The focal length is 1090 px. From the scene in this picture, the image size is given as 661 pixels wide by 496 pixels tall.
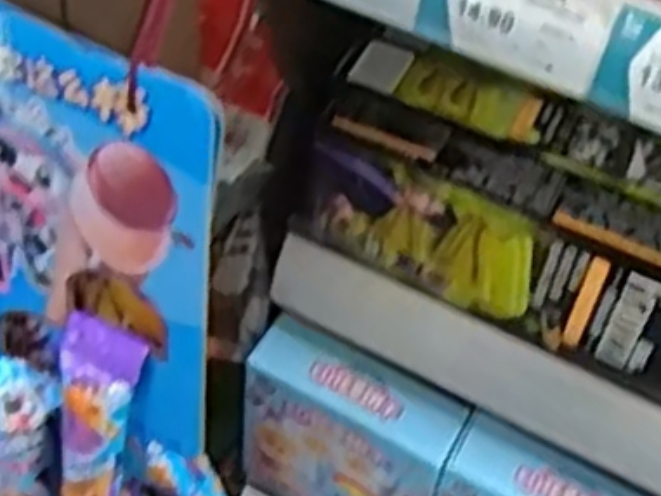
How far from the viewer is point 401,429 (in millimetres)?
606

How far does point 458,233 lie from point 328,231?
7.8 centimetres

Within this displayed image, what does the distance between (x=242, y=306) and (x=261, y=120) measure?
15.1 centimetres

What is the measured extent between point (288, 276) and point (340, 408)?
0.08m

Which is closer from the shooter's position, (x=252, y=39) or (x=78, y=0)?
(x=78, y=0)

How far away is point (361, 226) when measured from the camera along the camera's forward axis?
566 mm

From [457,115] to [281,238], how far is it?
0.406 ft

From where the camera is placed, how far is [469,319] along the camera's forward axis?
22.57 inches

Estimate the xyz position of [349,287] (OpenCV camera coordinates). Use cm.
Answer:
(1.0, 2.0, 59.1)

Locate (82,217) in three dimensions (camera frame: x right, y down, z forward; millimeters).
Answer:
(-105, -13, 459)

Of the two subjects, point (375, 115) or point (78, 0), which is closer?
point (78, 0)

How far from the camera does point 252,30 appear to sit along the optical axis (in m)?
0.58

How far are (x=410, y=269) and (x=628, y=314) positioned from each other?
111 millimetres

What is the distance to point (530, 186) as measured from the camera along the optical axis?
0.52m

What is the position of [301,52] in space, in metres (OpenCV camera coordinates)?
(-0.016, -0.105, 0.579)

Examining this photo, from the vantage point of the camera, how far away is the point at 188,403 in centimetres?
48.1

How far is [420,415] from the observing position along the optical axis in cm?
60.6

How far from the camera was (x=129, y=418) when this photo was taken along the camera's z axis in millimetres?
512

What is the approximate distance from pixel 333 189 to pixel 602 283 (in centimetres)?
13.9

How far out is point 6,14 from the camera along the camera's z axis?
42.2 centimetres

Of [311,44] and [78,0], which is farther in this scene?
[311,44]
